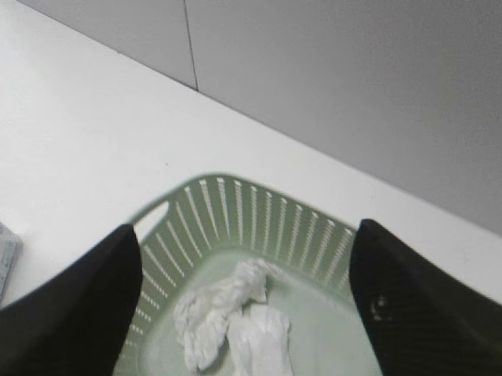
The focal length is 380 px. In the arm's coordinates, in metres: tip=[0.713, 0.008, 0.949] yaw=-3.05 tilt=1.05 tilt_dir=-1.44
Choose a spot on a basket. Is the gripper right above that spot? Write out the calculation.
Basket: at (223, 219)
Going straight down, the gripper lands at: (261, 359)
Gap right in the image ≈ -0.022 m
Gap up in the image ≈ 0.083 m
Image right, in the arm's axes = (cos(yaw), sin(yaw)) = (cos(-3.05), sin(-3.05)) = (-0.996, -0.091)
Image up, in the arm's axes = (-sin(yaw), cos(yaw)) = (0.091, -0.996)
Move = gap right × image right + gap up × image up = -0.022 × (-0.996, -0.091) + 0.083 × (0.091, -0.996) = (0.029, -0.081) m
New position = tip + move = (0.713, 0.008) + (0.029, -0.081) = (0.742, -0.073) m
Length of the move = √(0.029² + (-0.081)²) = 0.086 m
Lined up (within 0.02 m)? 0.086 ≥ 0.02, so no
